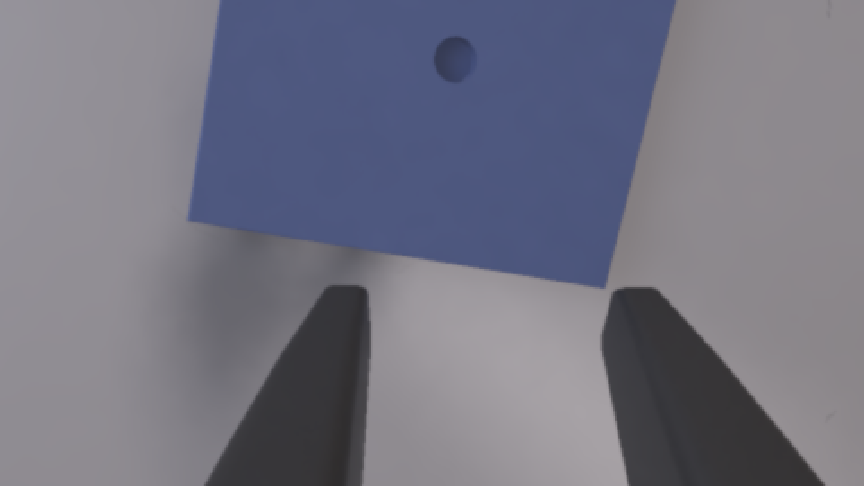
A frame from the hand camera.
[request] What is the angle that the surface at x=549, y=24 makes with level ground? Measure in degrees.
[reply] About 0°.
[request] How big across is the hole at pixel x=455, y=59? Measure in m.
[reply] About 0.01 m.
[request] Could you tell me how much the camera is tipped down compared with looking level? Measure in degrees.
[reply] About 72°.
